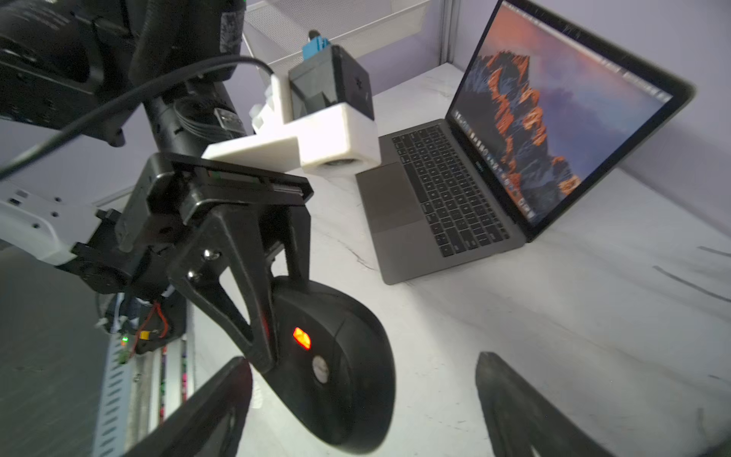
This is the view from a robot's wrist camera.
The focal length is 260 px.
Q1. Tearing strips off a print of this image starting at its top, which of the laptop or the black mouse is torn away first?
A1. the laptop

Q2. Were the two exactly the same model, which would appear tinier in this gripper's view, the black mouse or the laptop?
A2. the laptop

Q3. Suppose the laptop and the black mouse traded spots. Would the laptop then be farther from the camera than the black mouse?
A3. no

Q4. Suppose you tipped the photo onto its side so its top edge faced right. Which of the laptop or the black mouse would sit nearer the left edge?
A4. the black mouse

